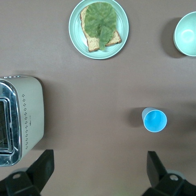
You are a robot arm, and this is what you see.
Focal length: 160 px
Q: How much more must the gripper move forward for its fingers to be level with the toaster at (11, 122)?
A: About 0.259 metres
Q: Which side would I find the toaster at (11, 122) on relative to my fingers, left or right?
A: Left
